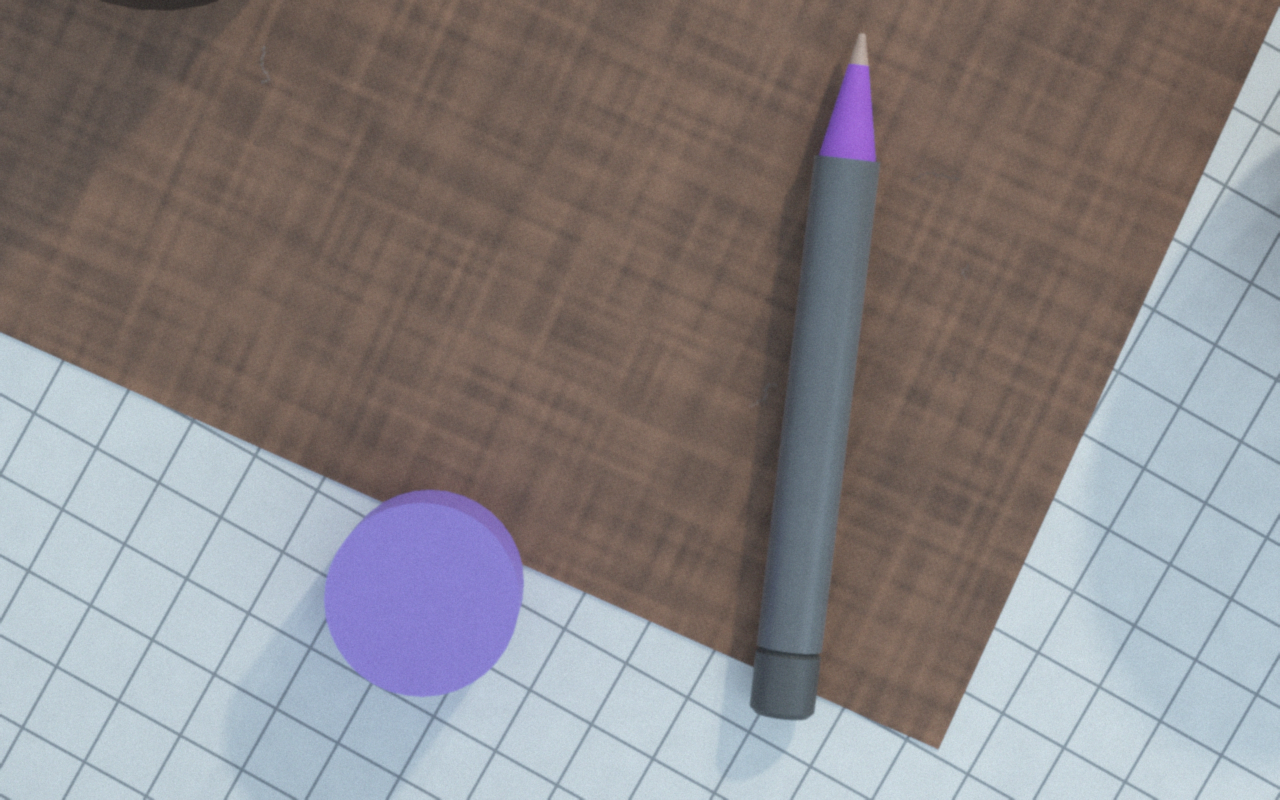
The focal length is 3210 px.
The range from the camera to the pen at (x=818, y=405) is 52 centimetres.
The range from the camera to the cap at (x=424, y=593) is 51 centimetres.
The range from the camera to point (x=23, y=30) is 52 centimetres.
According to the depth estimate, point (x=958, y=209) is 52 centimetres from the camera.
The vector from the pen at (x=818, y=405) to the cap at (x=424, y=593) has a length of 7 centimetres.
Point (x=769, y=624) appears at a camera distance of 52 centimetres.
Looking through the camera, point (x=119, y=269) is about 52 centimetres away.
